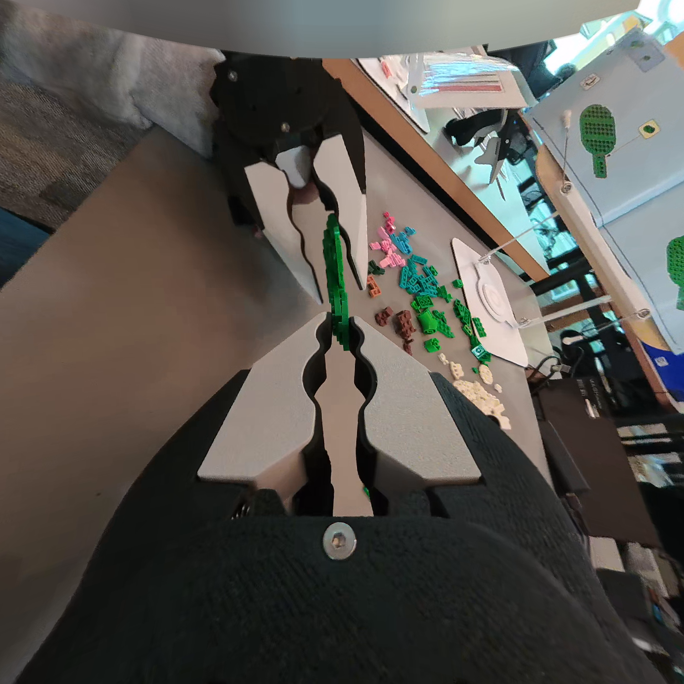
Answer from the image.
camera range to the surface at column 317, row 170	8 inches
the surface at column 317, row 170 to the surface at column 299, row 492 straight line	8 inches
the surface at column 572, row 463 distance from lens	16 inches
